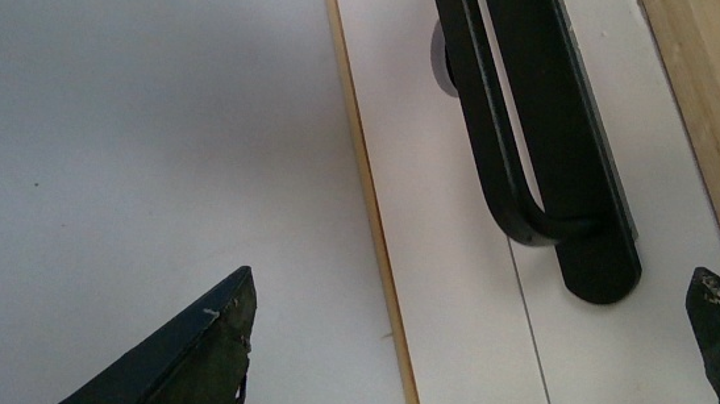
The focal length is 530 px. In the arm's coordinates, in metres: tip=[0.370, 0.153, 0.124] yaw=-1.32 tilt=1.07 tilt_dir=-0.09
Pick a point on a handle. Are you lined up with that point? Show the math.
Handle: pixel (524, 66)
Where the gripper would land if it went straight down: (224, 356)
Offset right in the picture ~ 0.039 m
Offset up in the picture ~ 0.077 m
Picture right, in the arm's axes = (cos(yaw), sin(yaw)) = (cos(-1.32), sin(-1.32)) = (0.248, -0.969)
Picture up, in the arm's axes = (-sin(yaw), cos(yaw)) = (0.969, 0.248)
Move = offset right * picture right + offset up * picture up = 0.039 * (0.248, -0.969) + 0.077 * (0.969, 0.248) = (0.084, -0.019) m
Target = tip + move = (0.370, 0.153) + (0.084, -0.019) = (0.454, 0.134) m
Length of the move = sqrt(0.084**2 + (-0.019)**2) = 0.086 m
Lined up (within 0.02 m)? 0.086 >= 0.02, so no
